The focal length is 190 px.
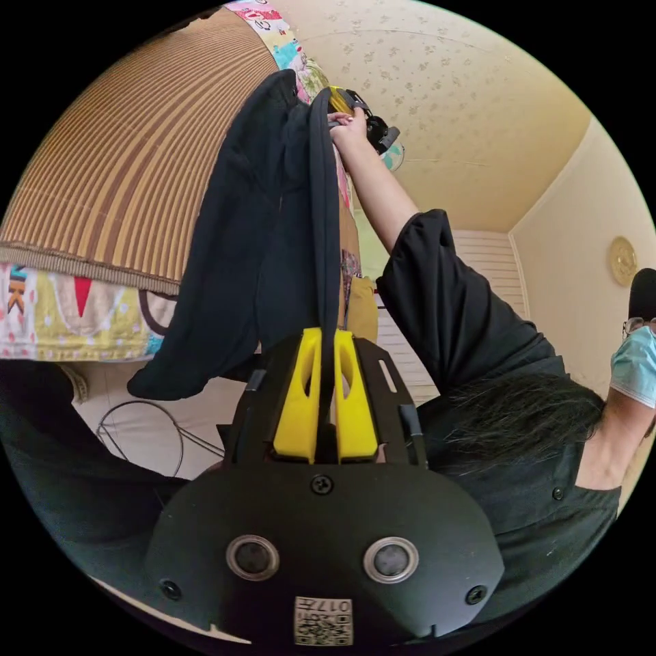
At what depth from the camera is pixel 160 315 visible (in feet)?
0.483

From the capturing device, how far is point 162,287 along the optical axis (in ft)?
0.474
